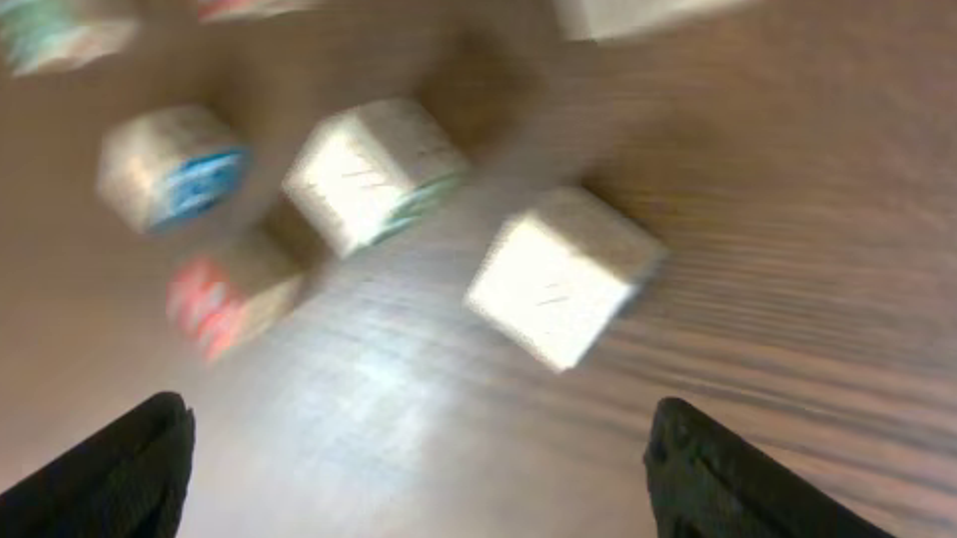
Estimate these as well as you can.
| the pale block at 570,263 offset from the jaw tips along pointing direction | 5.9 cm |
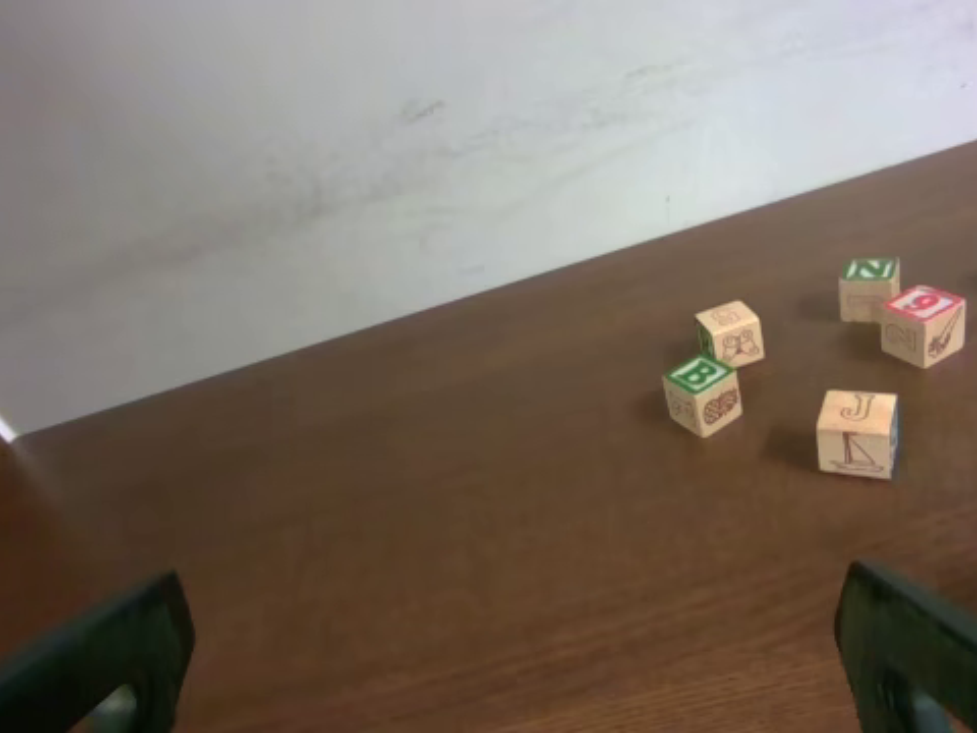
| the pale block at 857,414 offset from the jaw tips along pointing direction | 19.3 cm |
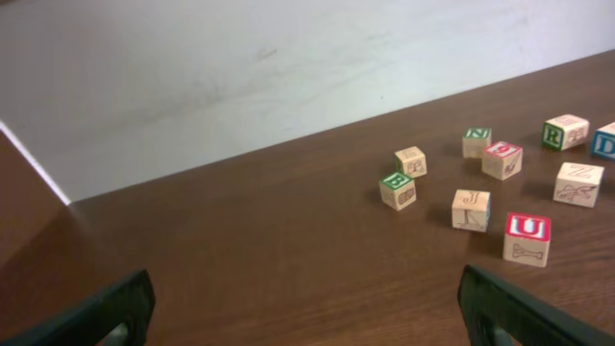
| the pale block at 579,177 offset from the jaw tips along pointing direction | 19.1 cm |
